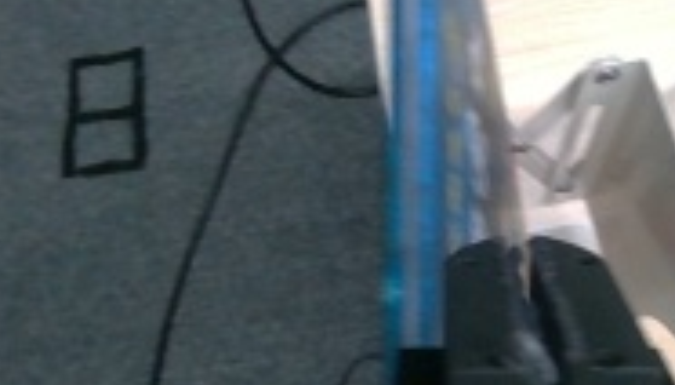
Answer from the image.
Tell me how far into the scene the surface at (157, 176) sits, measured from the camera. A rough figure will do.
1.18 metres
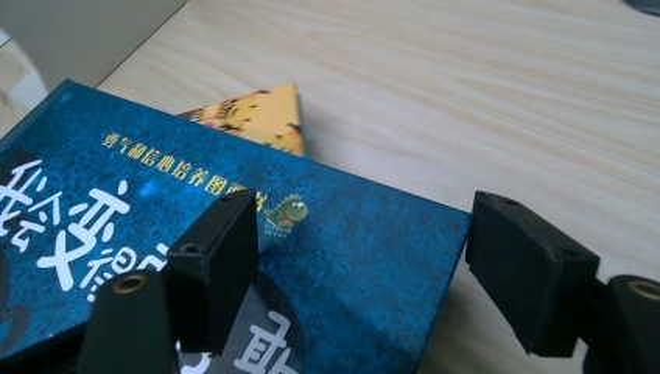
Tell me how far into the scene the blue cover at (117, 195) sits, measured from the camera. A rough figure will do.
0.12 metres
